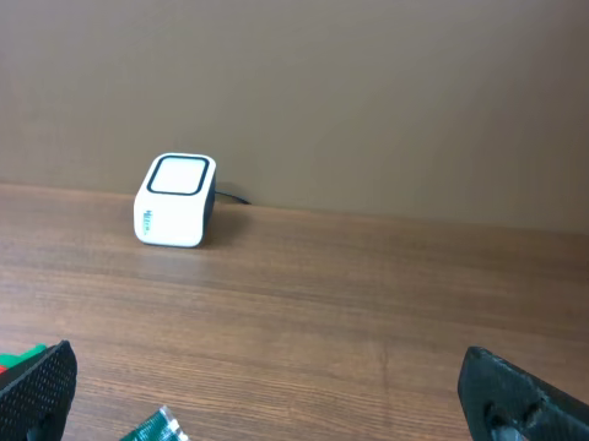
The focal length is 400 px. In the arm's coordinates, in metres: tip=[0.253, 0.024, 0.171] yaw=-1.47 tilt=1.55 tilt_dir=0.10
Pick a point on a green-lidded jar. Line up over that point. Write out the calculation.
Green-lidded jar: at (161, 422)
Going straight down, the gripper lands: below the picture
Offset right in the picture: about -0.066 m
Offset up in the picture: about 0.119 m
Picture right, in the arm's axes = (cos(yaw), sin(yaw)) = (cos(-1.47), sin(-1.47)) = (0.101, -0.995)
Picture up, in the arm's axes = (-sin(yaw), cos(yaw)) = (0.995, 0.101)
Move = offset right * picture right + offset up * picture up = -0.066 * (0.101, -0.995) + 0.119 * (0.995, 0.101) = (0.112, 0.078) m
New position = tip + move = (0.253, 0.024) + (0.112, 0.078) = (0.365, 0.102) m
Distance to move = sqrt(0.112^2 + 0.078^2) = 0.136 m
Lined up already (within 0.02 m)? 0.136 >= 0.02, so no
